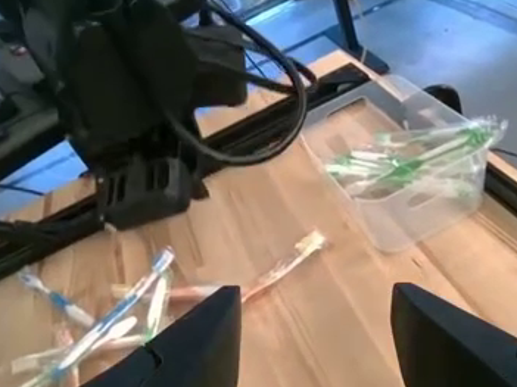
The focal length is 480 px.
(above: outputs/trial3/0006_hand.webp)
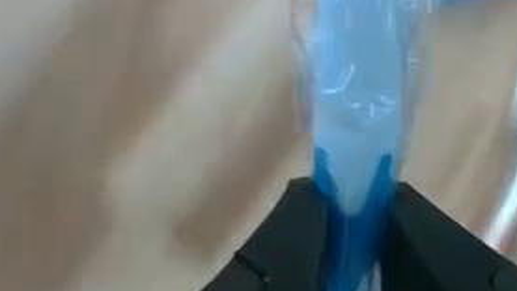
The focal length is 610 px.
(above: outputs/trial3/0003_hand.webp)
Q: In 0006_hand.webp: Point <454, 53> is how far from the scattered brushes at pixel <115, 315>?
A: about 230.9 centimetres
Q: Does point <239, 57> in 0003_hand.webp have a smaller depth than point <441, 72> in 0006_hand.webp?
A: yes
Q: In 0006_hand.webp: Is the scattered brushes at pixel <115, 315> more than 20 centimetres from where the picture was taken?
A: yes
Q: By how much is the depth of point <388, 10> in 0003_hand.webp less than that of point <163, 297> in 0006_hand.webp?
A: 44.8 centimetres
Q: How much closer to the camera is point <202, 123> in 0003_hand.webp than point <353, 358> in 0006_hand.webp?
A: 20.8 centimetres
